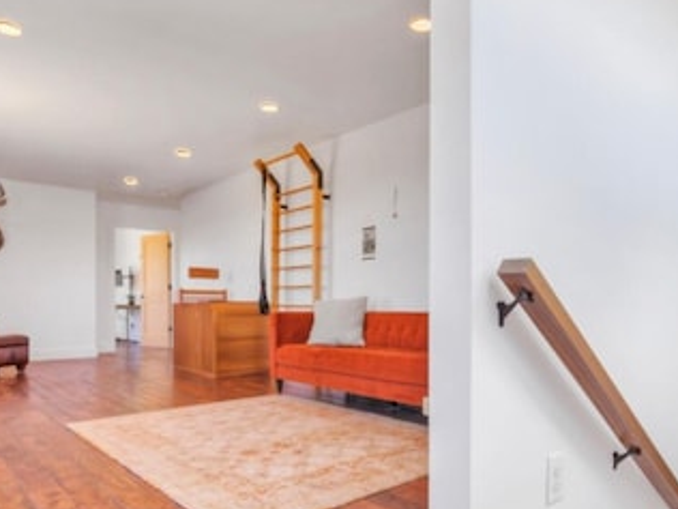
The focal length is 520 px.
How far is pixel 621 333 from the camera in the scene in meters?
1.57

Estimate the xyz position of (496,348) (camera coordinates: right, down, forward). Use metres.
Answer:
(0.38, 0.23, 1.16)

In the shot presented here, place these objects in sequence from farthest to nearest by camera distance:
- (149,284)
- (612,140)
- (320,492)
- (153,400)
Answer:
(149,284) → (153,400) → (320,492) → (612,140)

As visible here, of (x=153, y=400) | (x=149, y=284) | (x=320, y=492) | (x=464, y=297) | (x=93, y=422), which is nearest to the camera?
(x=464, y=297)

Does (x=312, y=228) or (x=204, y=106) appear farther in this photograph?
(x=312, y=228)

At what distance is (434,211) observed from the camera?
1.26m

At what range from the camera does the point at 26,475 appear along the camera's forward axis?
2.66 m

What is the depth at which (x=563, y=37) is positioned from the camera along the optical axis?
4.75 ft

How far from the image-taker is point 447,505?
112 cm

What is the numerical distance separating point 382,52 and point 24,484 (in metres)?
3.23

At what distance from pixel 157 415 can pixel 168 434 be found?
2.15 ft

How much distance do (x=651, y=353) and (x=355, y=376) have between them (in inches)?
102

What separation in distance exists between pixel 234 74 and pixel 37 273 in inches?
212

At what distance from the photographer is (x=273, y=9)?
3363mm

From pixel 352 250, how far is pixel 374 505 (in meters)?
3.60

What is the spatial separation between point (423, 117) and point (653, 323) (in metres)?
3.44

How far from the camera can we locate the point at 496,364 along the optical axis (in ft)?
3.79

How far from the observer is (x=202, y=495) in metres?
2.26

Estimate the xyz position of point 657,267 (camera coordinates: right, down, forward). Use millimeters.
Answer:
(1188, 47, 1757)

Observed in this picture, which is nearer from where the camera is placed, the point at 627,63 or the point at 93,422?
the point at 627,63

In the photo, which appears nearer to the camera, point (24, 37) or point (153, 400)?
point (24, 37)

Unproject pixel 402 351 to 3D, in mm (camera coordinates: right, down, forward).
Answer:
(543, 801, 4126)

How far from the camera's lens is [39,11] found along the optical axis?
3.58m
